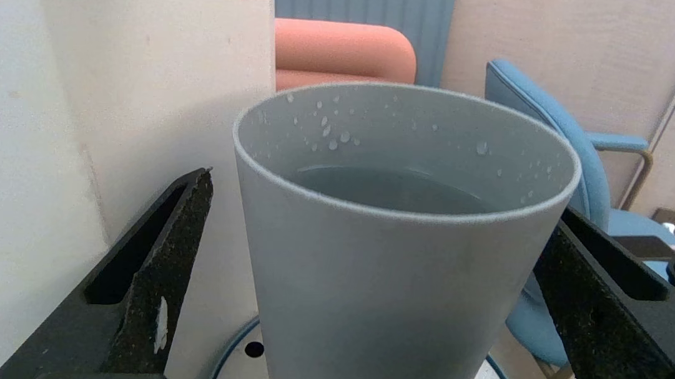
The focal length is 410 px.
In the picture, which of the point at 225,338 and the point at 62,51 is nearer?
the point at 62,51

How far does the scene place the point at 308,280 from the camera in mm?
76

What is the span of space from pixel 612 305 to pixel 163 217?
0.101 metres

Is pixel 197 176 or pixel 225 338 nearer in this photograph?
pixel 197 176

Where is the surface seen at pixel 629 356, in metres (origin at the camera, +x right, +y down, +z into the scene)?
(0.051, 0.030, 0.072)

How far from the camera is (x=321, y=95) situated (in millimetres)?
115

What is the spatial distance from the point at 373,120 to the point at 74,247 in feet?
0.279

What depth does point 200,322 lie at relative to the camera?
0.488 ft

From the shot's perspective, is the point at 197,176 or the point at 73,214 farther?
the point at 197,176

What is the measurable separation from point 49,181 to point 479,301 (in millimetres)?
91

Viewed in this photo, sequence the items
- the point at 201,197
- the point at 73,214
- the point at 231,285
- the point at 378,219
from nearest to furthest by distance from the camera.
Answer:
the point at 378,219 → the point at 73,214 → the point at 201,197 → the point at 231,285

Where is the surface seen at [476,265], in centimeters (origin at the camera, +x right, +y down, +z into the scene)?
(2.4, 1.3, 7.1)

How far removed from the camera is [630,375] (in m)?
0.071

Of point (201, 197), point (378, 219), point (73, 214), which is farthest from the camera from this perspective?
point (201, 197)

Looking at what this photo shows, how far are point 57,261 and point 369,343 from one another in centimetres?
7.3

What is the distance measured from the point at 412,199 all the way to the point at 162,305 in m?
0.075

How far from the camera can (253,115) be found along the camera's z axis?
9.8 cm

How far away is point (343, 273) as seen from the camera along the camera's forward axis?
0.232ft

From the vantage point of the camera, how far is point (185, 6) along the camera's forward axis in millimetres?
103

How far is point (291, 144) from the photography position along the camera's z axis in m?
0.114

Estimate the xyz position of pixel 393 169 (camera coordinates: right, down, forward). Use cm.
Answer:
(1.7, -0.6, 12.7)

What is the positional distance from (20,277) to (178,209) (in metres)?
0.037

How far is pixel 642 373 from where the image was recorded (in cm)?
6.9
